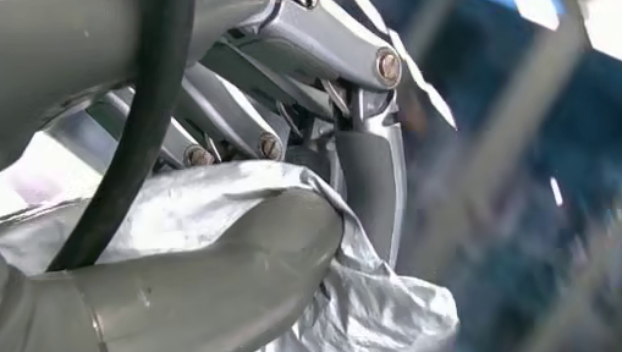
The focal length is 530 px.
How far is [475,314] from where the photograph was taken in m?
2.150

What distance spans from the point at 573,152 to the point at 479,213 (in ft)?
1.466

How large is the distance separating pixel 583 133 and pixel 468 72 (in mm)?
535

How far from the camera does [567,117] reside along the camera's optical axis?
6.818 ft

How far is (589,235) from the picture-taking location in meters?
2.001

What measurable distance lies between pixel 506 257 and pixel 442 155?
50.7 centimetres

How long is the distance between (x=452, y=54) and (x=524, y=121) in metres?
0.427

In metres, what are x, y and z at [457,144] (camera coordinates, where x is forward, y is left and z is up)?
(2.261, -0.638, 0.134)

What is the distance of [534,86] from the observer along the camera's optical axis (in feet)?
7.018

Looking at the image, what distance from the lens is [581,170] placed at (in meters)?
2.040

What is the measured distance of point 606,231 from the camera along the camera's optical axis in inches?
77.74

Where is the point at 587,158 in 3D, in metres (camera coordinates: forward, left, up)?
(2.035, -1.103, 0.071)

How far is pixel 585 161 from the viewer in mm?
2037

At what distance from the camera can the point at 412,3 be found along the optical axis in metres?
2.370

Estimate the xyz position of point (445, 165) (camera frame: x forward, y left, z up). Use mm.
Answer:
(2275, -589, 44)

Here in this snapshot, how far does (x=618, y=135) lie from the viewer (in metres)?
1.992

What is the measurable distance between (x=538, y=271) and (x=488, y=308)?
254 mm
